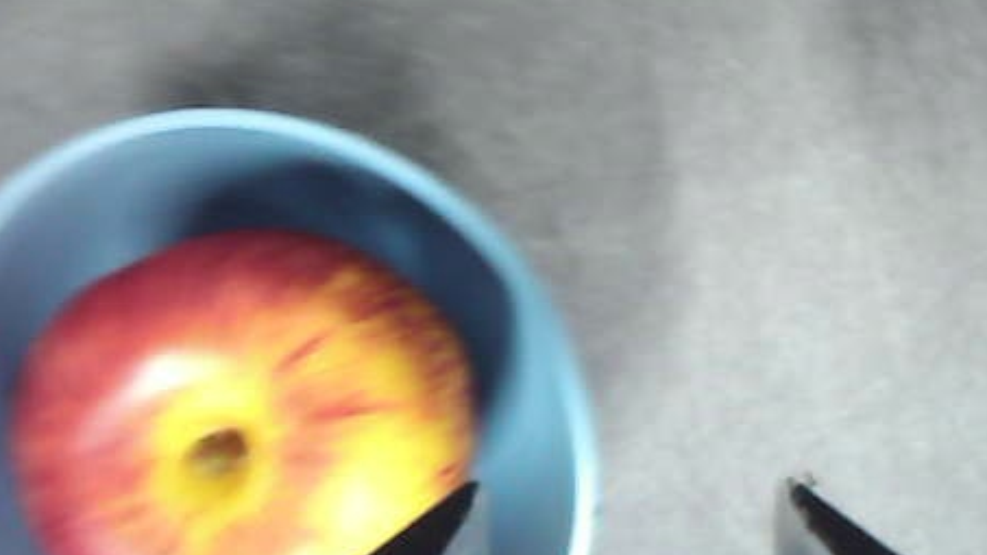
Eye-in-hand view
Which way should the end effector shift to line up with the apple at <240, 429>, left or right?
left
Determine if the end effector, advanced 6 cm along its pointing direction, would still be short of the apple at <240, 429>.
No
